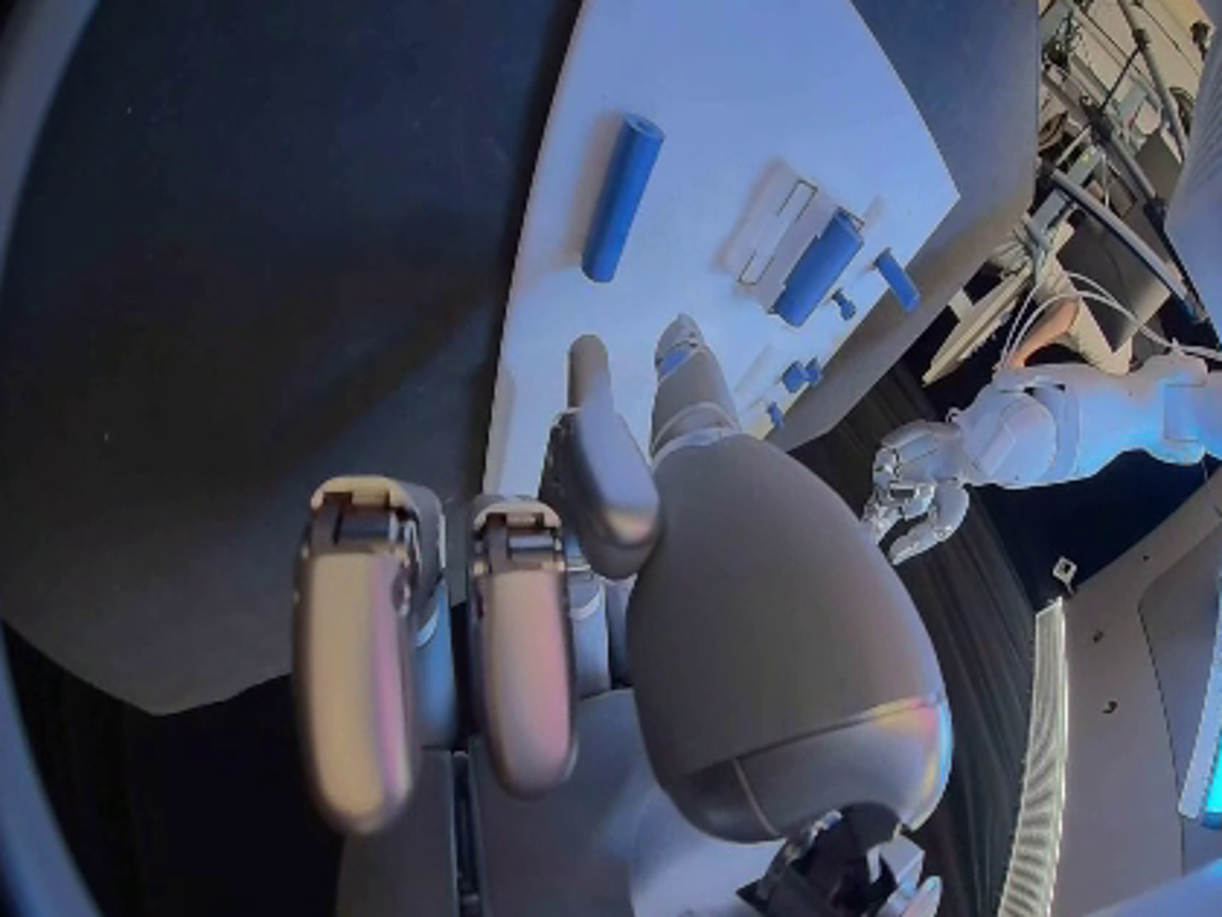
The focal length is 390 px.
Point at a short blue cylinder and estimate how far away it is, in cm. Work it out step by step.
Pixel: (821, 266)
Edge pixels: (783, 316), (851, 222)
Apparent span = √((851 - 783)² + (316 - 222)²) = 116 px
Actual span ≈ 5.9 cm
Distance from the camera = focal length × actual span / apparent span = 390 × 5.9 / 116 = 19.8 cm
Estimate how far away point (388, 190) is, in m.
0.090
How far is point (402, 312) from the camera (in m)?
0.123
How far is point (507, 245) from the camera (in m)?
0.129
